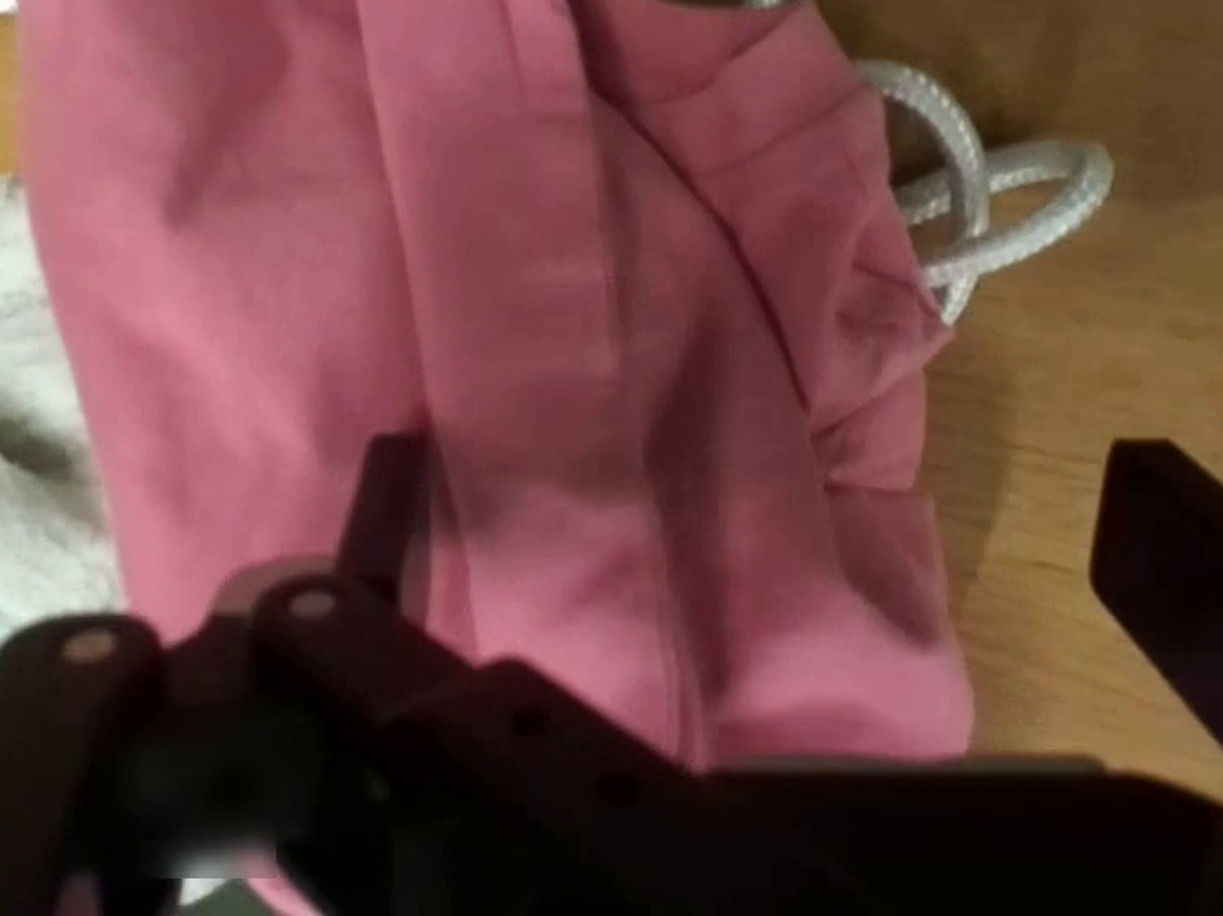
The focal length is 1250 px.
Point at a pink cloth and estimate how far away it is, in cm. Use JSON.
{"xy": [255, 116], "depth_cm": 18.2}
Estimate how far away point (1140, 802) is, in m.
0.09
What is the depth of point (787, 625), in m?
0.18
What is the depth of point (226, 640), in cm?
11.7
